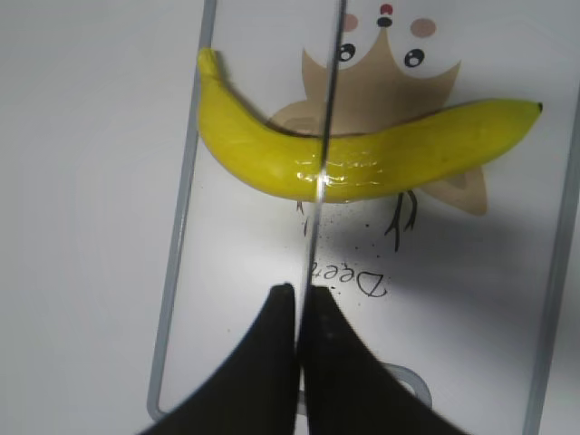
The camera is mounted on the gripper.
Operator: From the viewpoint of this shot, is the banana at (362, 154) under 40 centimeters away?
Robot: yes
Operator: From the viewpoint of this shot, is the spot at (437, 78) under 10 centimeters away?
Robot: no
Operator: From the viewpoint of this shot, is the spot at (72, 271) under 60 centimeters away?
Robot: yes
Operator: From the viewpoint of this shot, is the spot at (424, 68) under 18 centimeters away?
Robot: no
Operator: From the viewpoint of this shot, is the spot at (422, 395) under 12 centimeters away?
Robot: no
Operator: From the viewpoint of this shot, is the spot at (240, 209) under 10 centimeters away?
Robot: no
